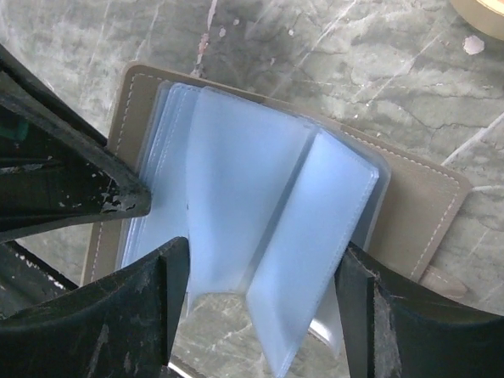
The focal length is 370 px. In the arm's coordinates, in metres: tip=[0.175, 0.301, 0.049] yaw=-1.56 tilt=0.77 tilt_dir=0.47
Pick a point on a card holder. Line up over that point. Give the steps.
Card holder: at (336, 178)
Where the gripper would land: (273, 239)
Offset right in the image ≈ 0.029 m
Offset up in the image ≈ 0.029 m
Image right, in the arm's axes = (cos(yaw), sin(yaw)) = (cos(-1.56), sin(-1.56)) = (0.011, -1.000)
Image up, in the arm's axes = (-sin(yaw), cos(yaw)) = (1.000, 0.011)
Move = offset right × image right + offset up × image up = 0.029 × (0.011, -1.000) + 0.029 × (1.000, 0.011) = (0.029, -0.029) m
New position = tip + move = (0.175, 0.301) + (0.029, -0.029) = (0.204, 0.272) m
Length of the move = √(0.029² + (-0.029)²) = 0.041 m
Lined up already (within 0.02 m)? 0.041 ≥ 0.02, so no
